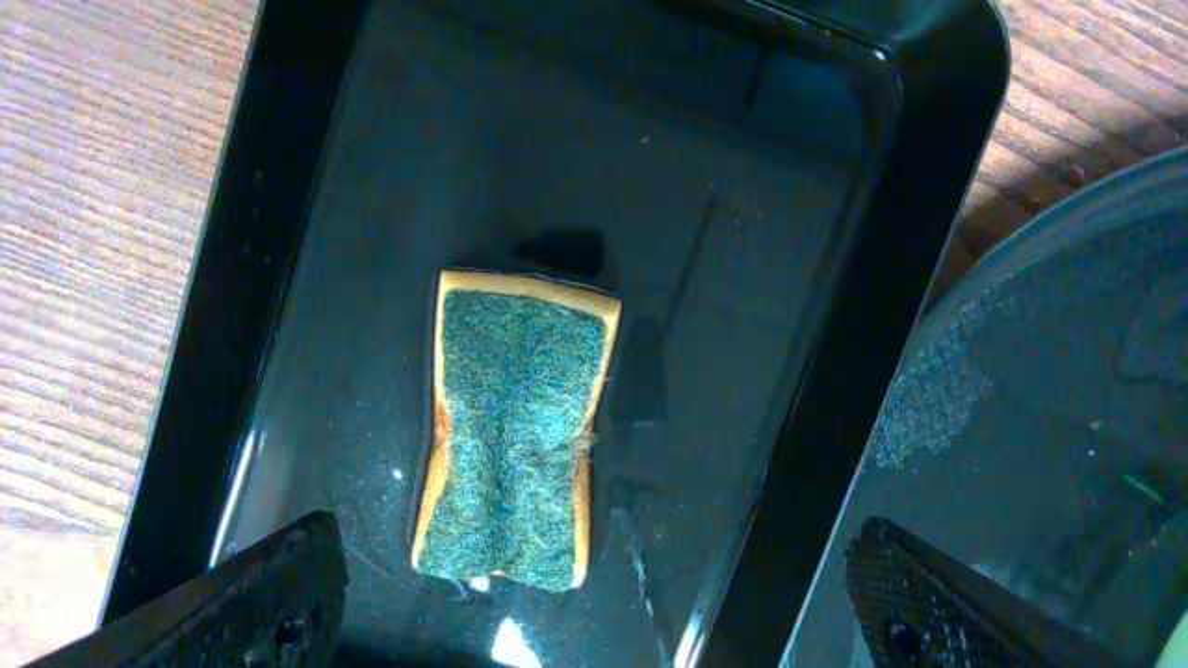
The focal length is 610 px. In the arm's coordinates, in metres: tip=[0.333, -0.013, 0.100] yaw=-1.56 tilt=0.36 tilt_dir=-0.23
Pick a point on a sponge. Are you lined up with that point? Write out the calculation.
Sponge: at (515, 431)
Spot straight below the gripper: (570, 420)
Error right in the image: about -0.016 m
Error up in the image: about -0.004 m
Image right, in the arm's axes = (cos(yaw), sin(yaw)) = (cos(-1.56), sin(-1.56)) = (0.011, -1.000)
Image up, in the arm's axes = (-sin(yaw), cos(yaw)) = (1.000, 0.011)
Move = error right * image right + error up * image up = -0.016 * (0.011, -1.000) + (-0.004) * (1.000, 0.011) = (-0.004, 0.016) m
Goal = tip + move = (0.333, -0.013) + (-0.004, 0.016) = (0.329, 0.003) m
Length of the move = sqrt((-0.004)^2 + 0.016^2) = 0.016 m
Lined up (within 0.02 m)? 0.016 < 0.02, so yes
